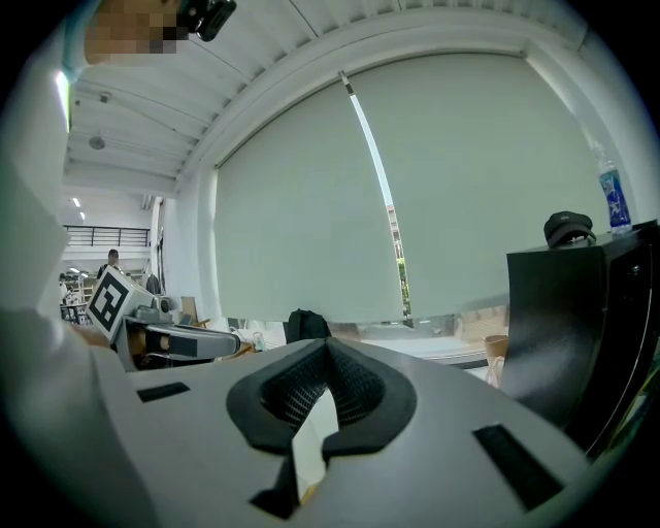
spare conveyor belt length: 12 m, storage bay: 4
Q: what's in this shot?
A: A fisheye view over a gripper in a white room with large closed blinds, a black cabinet with a cap and a bottle on it, and a person in the background.
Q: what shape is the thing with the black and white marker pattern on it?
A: It's shaped like a cube.
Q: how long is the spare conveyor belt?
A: 12 m
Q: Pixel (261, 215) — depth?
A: Roughly 116.4cm from the viewpoint.
